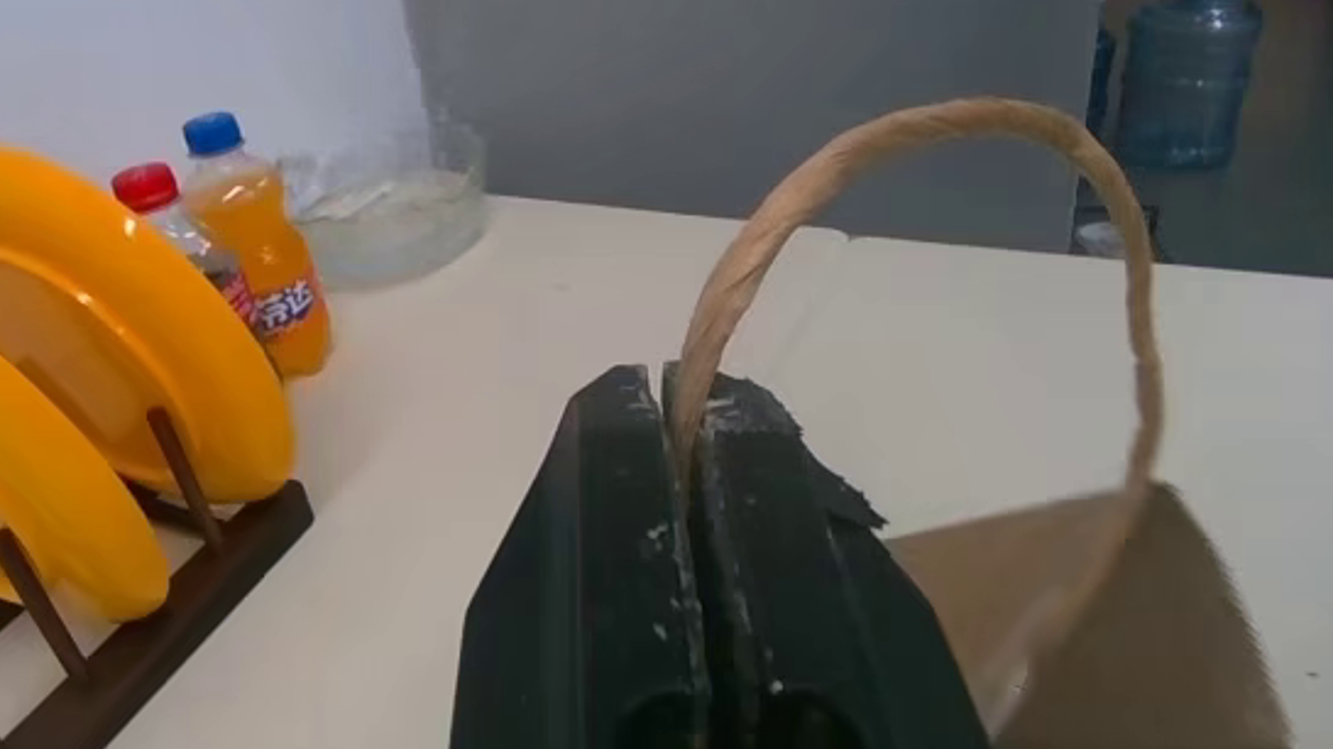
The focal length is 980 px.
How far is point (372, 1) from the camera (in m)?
0.797
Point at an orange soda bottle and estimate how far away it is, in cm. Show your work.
Pixel: (231, 194)
Edge pixels: (193, 119), (327, 358)
Size in the image = sqrt((327 - 193)**2 + (358 - 119)**2) = 274 px
Physical size ~ 15.3 cm
Depth = focal length * physical size / size in the image = 980 * 15.3 / 274 = 54.7 cm
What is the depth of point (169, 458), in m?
0.399
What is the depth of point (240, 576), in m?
0.415
